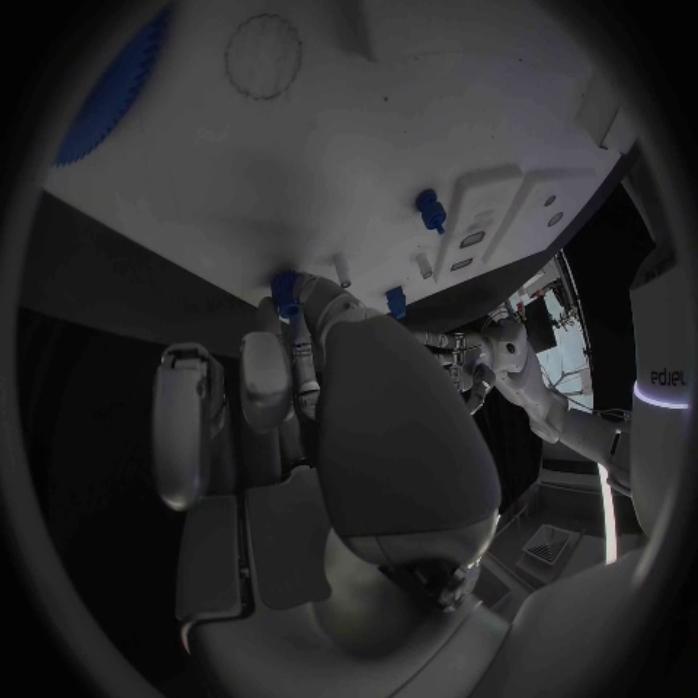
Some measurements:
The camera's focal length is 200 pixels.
- What is the Euclidean distance between the spot at pixel (307,166) and the board at (378,131)? [cm]
- 3.2 centimeters.
- In terms of distance to the camera, which is greater: the spot at pixel (407,274) or the spot at pixel (342,133)?
- The spot at pixel (407,274).
- Tell me which of the spot at pixel (301,211) and the spot at pixel (500,279) sits nearer to the lens.
- The spot at pixel (301,211).
- For this photo, is the spot at pixel (307,166) or the spot at pixel (215,298) closer to the camera?
- The spot at pixel (307,166).
